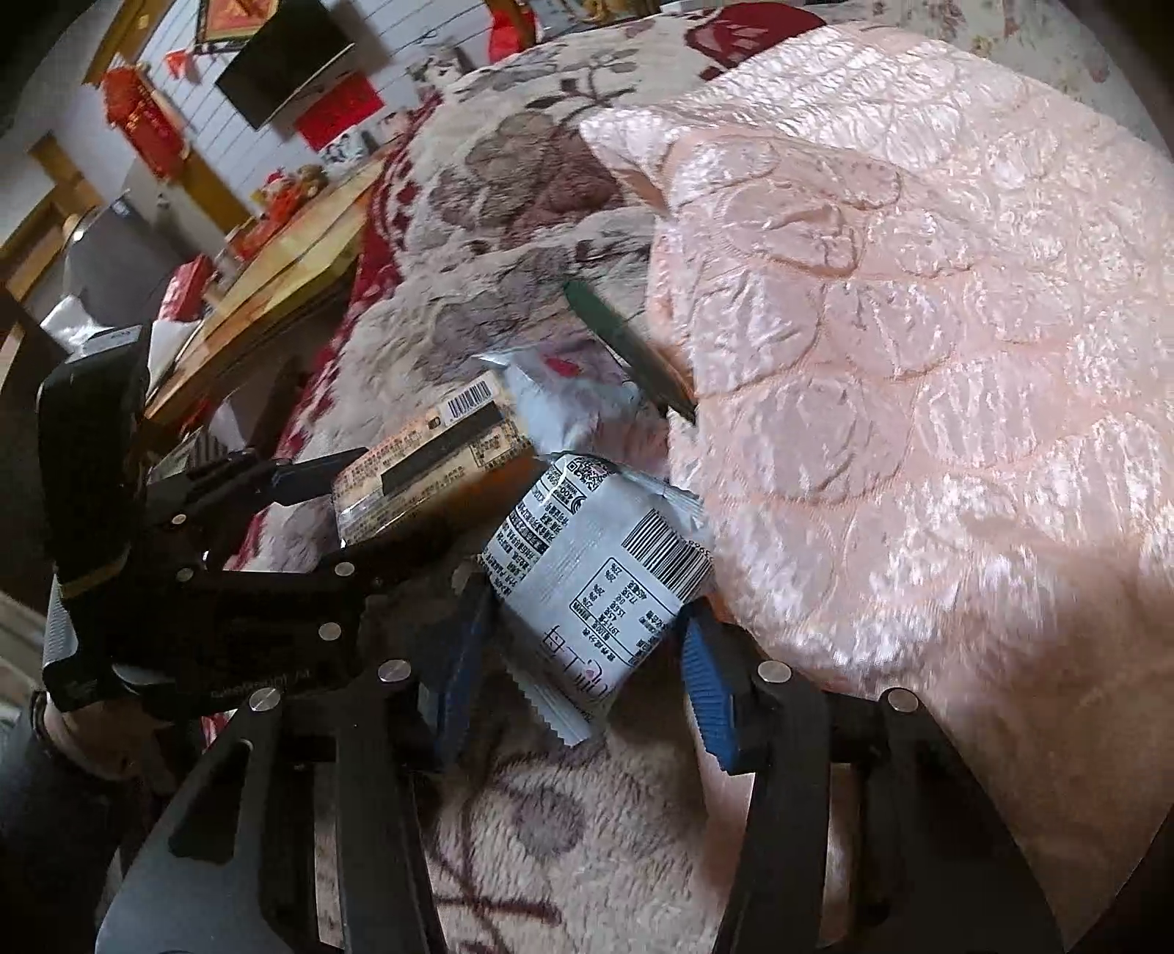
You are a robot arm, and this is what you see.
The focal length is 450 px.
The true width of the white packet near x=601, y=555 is 4.8 centimetres.
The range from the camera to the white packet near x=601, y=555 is 10.3 centimetres.
